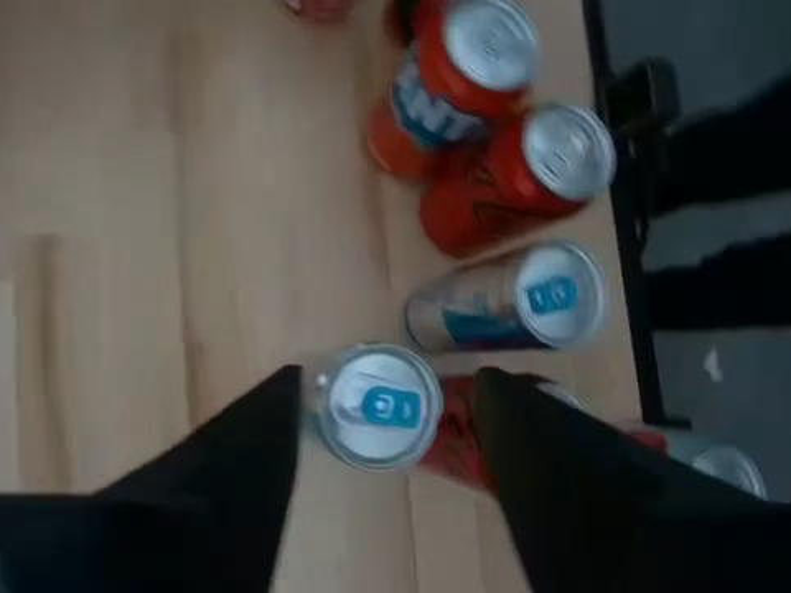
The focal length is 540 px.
(1) Ignoring left-right and up-down, how far ahead of the fingers along the gripper's axis is the blue-topped can at (376, 404)?
Solution: That'd be 3.7 inches.
